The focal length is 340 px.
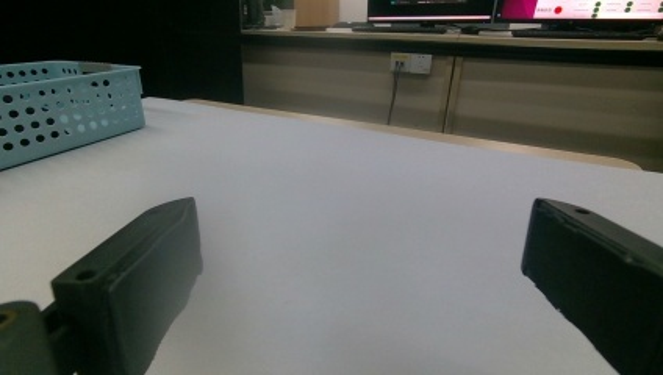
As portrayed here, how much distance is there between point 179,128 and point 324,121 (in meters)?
0.236

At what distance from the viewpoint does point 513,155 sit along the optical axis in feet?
1.295

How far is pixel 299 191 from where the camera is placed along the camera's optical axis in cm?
31.8

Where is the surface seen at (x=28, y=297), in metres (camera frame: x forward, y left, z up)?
(0.200, 0.179, -0.066)

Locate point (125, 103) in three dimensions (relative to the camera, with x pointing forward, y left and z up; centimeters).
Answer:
(45.7, 27.7, 11.3)

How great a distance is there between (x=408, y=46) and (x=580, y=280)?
146.7 centimetres

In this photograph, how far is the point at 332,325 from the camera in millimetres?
183

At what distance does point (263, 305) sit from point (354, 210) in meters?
0.119

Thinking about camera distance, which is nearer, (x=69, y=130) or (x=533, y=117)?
(x=69, y=130)

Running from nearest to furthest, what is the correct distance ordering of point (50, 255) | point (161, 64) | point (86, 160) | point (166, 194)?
point (50, 255)
point (166, 194)
point (86, 160)
point (161, 64)

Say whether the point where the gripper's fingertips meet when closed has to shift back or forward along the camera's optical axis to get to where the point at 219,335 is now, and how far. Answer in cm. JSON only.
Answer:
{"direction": "forward", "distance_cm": 6.5}

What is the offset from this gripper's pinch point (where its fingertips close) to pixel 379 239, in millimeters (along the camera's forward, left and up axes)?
(138, -27, -32)

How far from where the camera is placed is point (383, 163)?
0.374 metres

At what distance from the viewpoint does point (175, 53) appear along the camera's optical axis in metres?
1.090

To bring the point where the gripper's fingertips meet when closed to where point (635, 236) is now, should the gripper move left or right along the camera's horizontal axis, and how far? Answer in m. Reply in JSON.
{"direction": "right", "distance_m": 0.054}

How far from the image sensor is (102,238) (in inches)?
9.87

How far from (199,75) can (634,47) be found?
141.8cm

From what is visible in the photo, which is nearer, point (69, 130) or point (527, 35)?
point (69, 130)

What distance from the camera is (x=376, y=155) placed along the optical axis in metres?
0.395

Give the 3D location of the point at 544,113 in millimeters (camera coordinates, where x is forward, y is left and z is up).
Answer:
(1336, -846, 292)

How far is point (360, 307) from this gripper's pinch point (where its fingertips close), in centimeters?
10.2

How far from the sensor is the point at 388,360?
164 mm

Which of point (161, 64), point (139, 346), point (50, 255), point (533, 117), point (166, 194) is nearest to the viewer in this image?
point (139, 346)

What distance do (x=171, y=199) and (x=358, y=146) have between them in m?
0.223

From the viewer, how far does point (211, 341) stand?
0.174 m

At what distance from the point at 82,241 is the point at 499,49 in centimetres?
145.8

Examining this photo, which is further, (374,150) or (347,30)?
(347,30)
